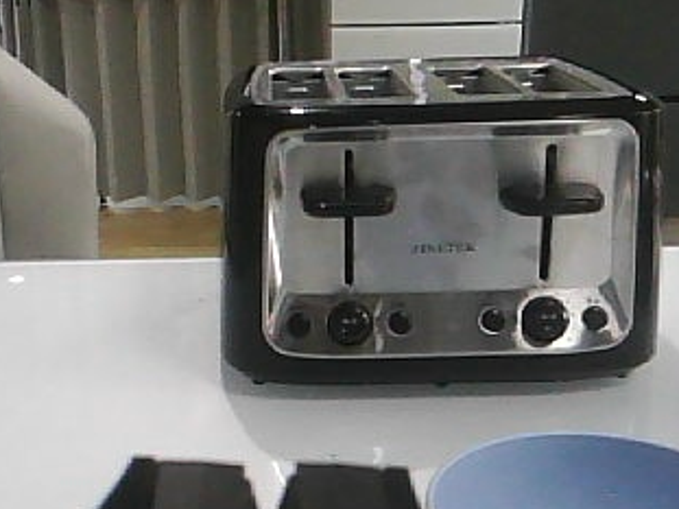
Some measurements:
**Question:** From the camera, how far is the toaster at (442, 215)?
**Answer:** 0.629m.

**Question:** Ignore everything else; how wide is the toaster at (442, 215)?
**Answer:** 0.254m.

